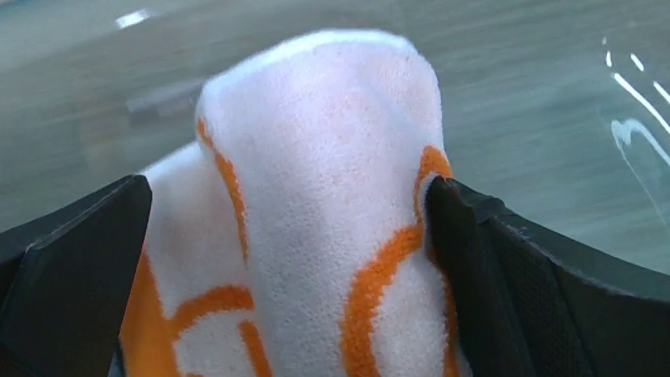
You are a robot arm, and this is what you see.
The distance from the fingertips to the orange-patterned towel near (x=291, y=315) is 3.8cm.
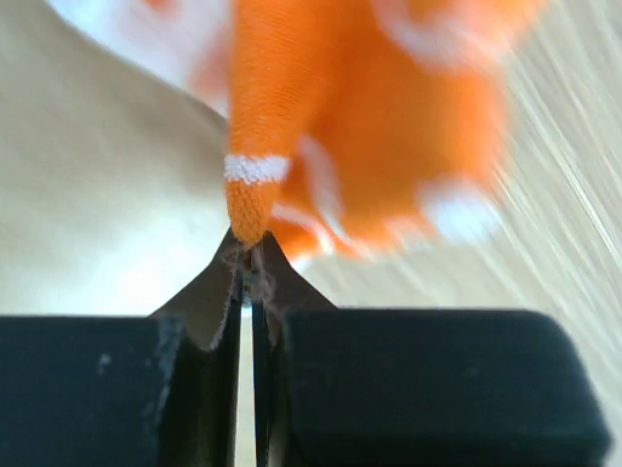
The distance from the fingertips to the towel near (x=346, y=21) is 8.4cm.
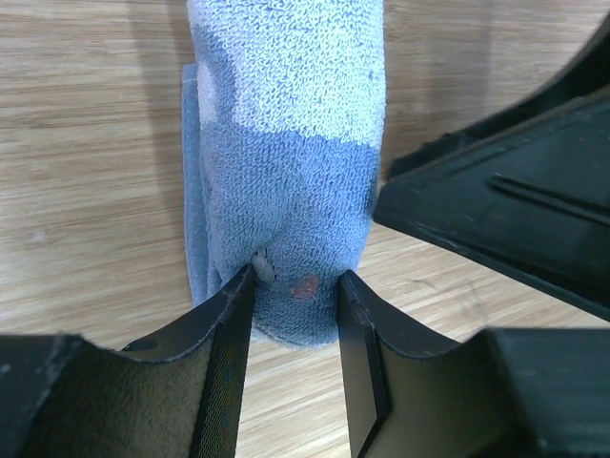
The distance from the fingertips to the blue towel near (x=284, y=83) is 7.3cm.
